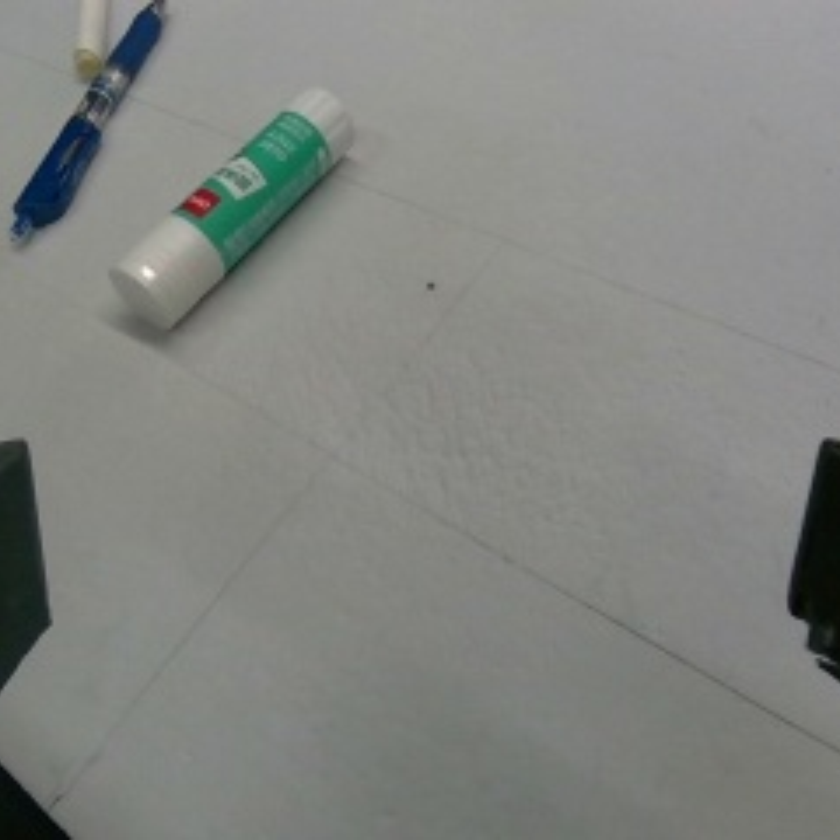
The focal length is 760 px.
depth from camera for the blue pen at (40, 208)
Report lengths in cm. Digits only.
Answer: 27.5
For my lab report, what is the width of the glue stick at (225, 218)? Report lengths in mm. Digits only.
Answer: 22
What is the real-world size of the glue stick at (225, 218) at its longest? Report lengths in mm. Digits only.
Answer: 99
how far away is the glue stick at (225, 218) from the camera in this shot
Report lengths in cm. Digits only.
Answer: 23.5
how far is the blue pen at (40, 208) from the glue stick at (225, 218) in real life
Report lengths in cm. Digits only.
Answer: 8.5
